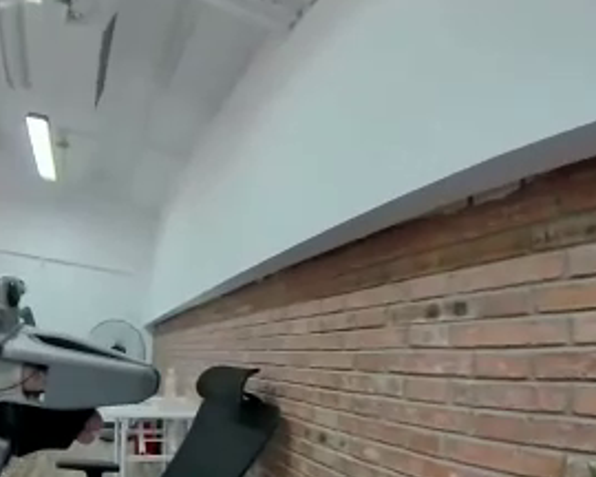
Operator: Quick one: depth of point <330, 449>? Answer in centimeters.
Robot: 80.9 centimeters or so.
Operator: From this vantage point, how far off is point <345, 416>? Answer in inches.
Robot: 31.5 inches, roughly.
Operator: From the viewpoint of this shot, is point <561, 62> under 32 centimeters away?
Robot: No
